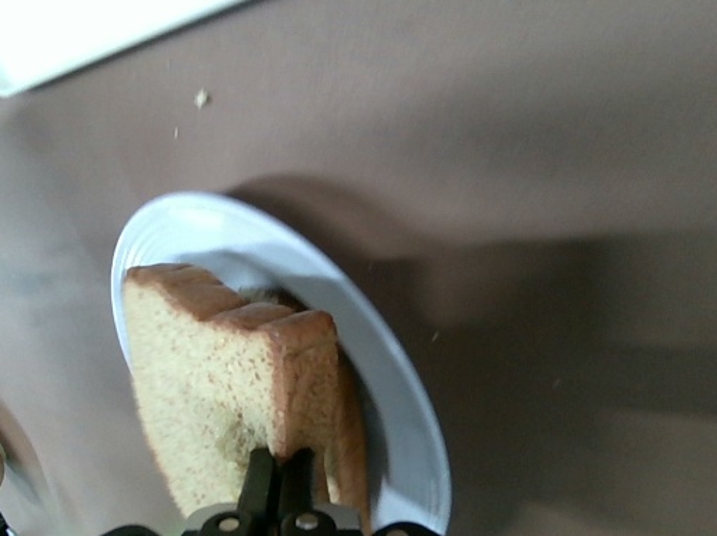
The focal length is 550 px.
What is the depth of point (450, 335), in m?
0.216
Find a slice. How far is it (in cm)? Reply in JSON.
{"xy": [235, 374], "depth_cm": 16.1}
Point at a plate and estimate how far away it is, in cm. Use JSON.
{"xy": [213, 231], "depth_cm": 23.6}
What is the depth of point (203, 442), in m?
0.191
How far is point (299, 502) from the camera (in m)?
0.129
